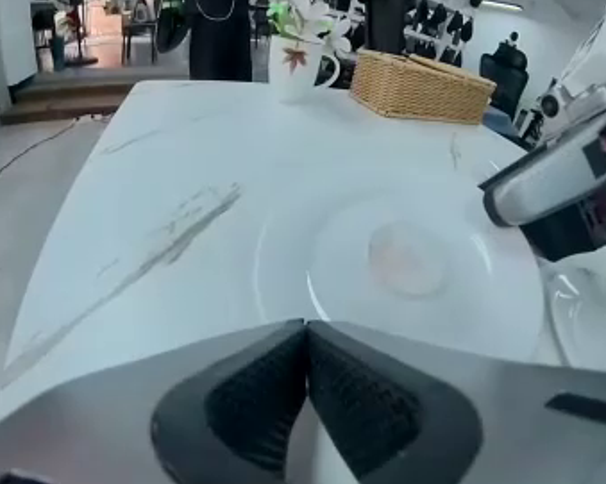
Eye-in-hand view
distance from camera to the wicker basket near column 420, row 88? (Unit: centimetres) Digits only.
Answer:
38.5
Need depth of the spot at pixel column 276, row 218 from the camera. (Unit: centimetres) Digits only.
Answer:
18.6
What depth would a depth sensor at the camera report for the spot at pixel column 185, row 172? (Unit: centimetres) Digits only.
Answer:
20.7
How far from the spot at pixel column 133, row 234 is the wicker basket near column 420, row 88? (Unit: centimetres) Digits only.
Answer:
46.3
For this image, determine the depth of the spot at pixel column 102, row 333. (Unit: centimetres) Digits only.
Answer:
11.0
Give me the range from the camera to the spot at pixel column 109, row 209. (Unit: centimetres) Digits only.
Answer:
16.2
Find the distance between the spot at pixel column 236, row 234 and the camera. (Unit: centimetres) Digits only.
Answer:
17.0
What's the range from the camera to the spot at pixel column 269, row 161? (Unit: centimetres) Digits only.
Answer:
24.0
